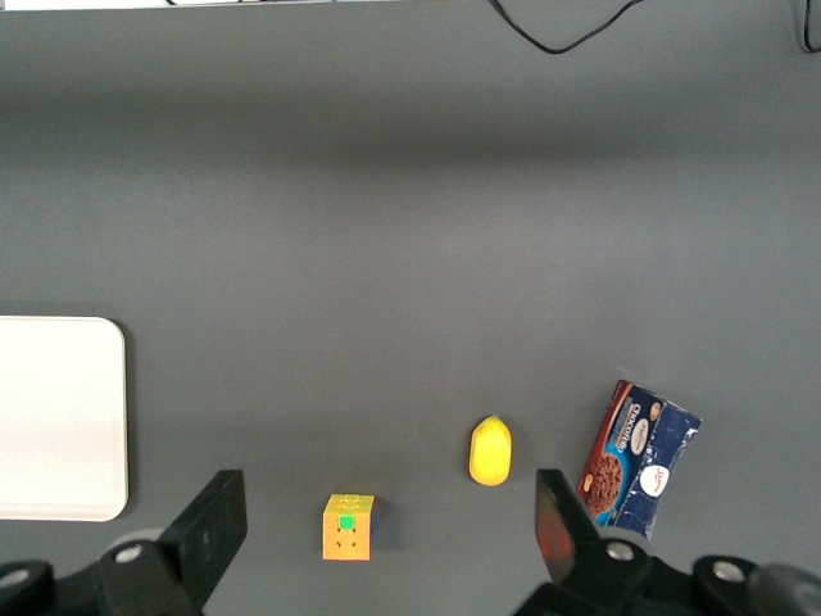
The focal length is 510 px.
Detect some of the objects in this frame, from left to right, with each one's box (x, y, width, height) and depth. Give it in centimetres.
yellow toy cube: [323, 494, 52, 67]; 56.6 cm
yellow oval object: [470, 416, 42, 70]; 56.8 cm

